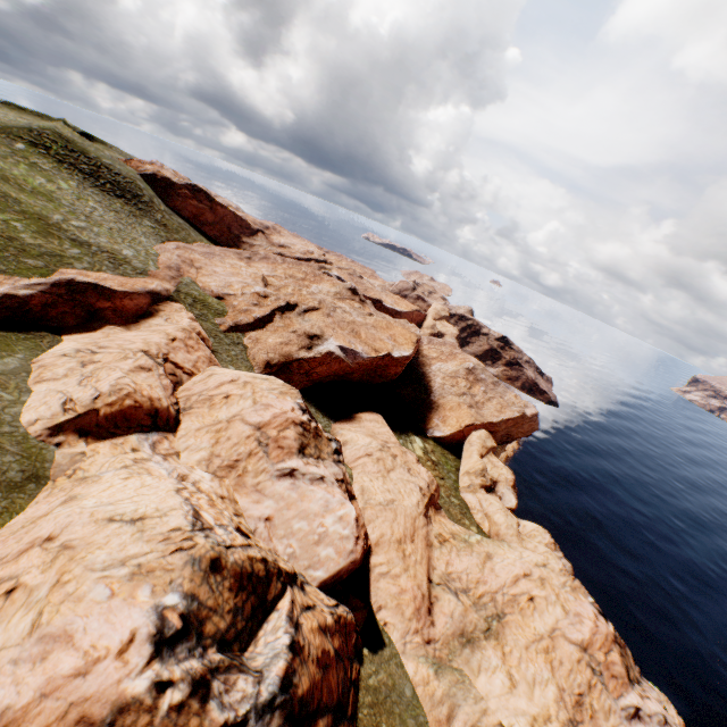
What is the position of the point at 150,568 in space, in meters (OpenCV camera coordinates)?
(-6.59, 6.35, 11.25)

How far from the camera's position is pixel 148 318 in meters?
32.7

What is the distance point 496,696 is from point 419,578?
706cm

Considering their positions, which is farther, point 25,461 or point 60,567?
point 25,461

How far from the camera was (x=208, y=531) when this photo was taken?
43.8 ft

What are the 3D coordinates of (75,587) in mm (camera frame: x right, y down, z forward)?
(-8374, 6524, 10570)

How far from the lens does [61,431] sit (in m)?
18.5

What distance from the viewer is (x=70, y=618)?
995cm

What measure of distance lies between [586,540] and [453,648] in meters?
35.9

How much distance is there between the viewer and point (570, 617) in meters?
24.6

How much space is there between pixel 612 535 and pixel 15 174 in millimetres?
86532

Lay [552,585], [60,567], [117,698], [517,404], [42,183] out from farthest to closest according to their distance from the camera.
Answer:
[517,404] → [42,183] → [552,585] → [60,567] → [117,698]

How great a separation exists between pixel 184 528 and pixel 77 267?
102 feet

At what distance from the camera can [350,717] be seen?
15555mm

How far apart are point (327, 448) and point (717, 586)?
206ft

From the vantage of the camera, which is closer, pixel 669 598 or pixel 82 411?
pixel 82 411

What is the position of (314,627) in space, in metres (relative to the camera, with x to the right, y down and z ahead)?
(-1.99, 10.64, 14.65)

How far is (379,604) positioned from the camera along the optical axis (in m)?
22.6

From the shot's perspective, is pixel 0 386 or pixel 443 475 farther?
pixel 443 475

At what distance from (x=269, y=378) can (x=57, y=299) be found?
15885mm

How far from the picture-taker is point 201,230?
6919 centimetres

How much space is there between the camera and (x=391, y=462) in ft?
111

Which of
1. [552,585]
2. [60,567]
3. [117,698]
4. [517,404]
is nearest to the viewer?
[117,698]
